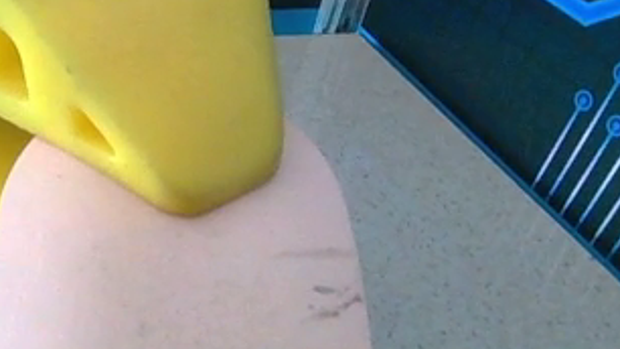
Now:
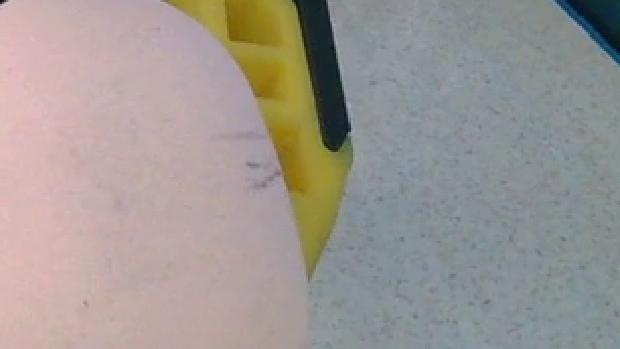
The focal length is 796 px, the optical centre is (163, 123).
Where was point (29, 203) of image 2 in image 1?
moved
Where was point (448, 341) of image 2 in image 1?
out of view
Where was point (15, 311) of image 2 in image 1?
moved
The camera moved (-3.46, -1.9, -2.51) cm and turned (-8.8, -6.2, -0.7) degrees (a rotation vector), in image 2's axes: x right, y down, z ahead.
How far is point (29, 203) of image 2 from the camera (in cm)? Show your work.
In image 1: it moved, so can't triangulate
Estimated depth ≈ 8.6 cm
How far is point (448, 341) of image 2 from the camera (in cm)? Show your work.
In image 1: out of view, so can't triangulate
Estimated depth ≈ 48.6 cm
